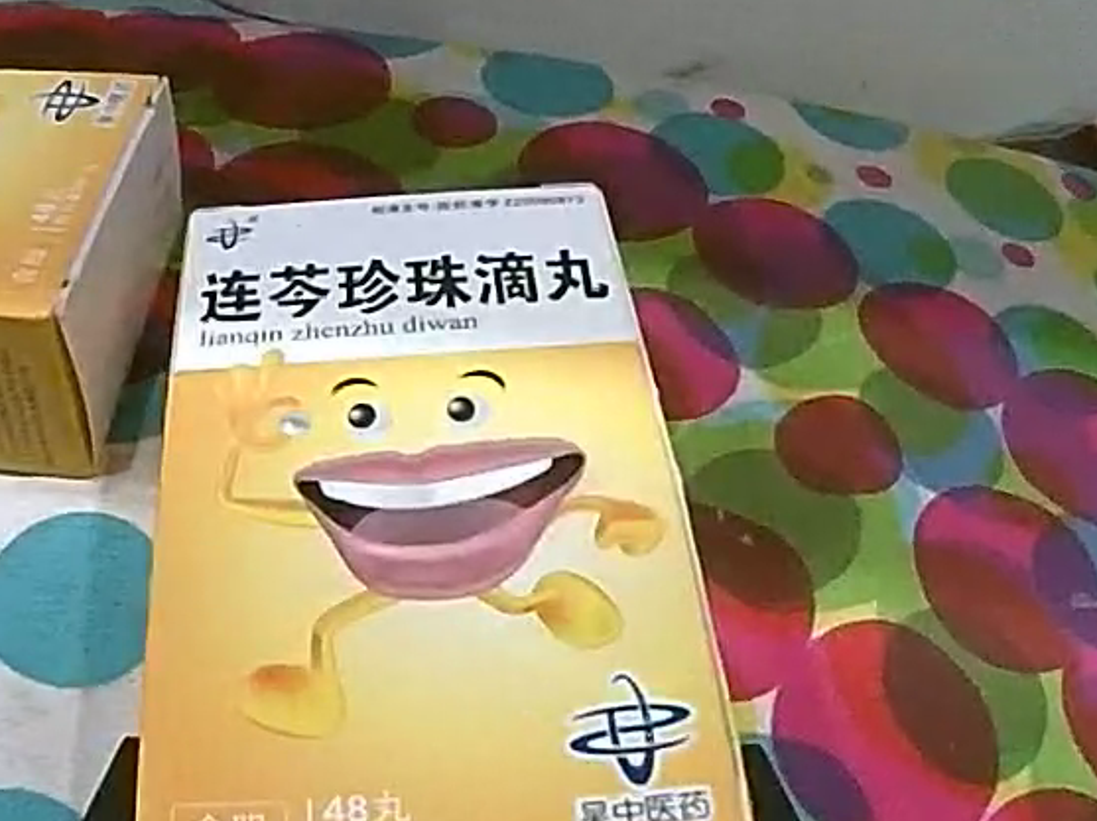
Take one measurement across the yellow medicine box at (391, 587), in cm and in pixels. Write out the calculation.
Physical size ≈ 5.0 cm
Opposite edges: (153, 597), (700, 575)
Size in pixels = √((700 − 153)² + (597 − 575)²) = 547 px
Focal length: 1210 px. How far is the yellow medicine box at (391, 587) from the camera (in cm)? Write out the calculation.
Depth = focal length × physical size / size in pixels = 1210 × 5.0 / 547 = 11.1 cm
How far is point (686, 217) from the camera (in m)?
0.192
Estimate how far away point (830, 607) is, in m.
0.145
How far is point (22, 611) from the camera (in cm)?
13.9
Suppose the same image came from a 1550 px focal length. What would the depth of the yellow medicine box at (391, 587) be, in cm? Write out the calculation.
Depth = focal length × physical size / size in pixels = 1550 × 5.0 / 547 = 14.2 cm
